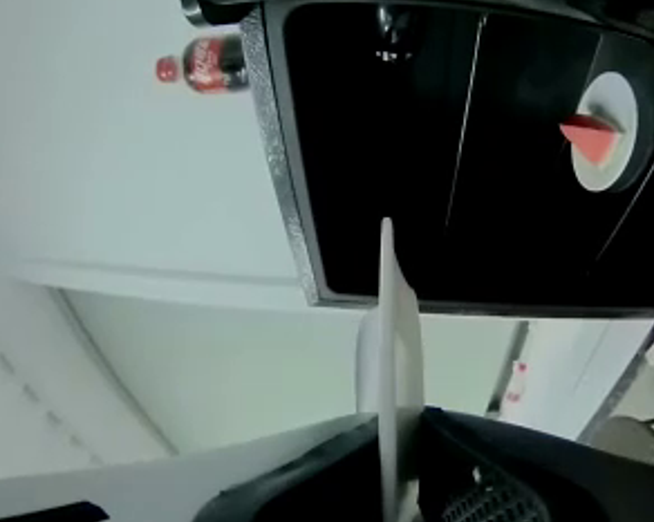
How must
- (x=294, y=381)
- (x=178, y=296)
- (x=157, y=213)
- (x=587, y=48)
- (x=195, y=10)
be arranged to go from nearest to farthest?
(x=195, y=10), (x=587, y=48), (x=157, y=213), (x=178, y=296), (x=294, y=381)

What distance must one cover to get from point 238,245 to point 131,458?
225.7 cm

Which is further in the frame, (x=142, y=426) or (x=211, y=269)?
(x=142, y=426)

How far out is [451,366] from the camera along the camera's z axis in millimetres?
1210

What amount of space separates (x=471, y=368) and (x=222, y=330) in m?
0.98

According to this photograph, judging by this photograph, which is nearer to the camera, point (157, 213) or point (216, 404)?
point (157, 213)

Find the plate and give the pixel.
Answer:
[390, 352]

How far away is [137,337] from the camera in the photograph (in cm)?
155.3

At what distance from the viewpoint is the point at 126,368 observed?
5.936ft

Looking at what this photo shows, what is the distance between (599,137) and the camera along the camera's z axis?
283 mm

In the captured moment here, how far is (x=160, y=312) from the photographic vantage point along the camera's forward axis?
137.7cm

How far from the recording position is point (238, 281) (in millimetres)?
957

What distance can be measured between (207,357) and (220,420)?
2.106 ft

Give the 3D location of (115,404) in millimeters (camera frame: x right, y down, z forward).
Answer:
(-1362, 886, 1987)

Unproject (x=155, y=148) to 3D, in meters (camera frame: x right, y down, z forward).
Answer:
(-0.415, -0.259, 0.776)

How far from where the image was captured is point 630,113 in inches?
9.72

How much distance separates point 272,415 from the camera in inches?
66.72

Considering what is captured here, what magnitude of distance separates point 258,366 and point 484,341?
3.010 feet
